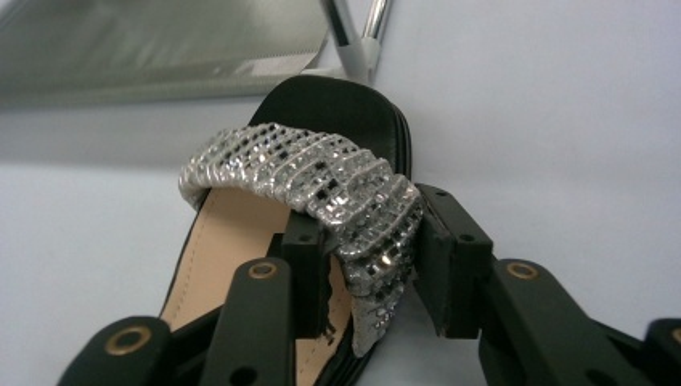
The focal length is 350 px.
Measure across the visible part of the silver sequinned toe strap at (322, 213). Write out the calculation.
Physical span: about 6.3 cm
Edge pixels: (231, 131), (404, 287)
Span in pixels = sqrt((404 - 231)^2 + (287 - 131)^2) = 233 px
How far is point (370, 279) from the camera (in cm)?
7.6
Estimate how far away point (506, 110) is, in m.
0.141
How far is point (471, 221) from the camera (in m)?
0.078
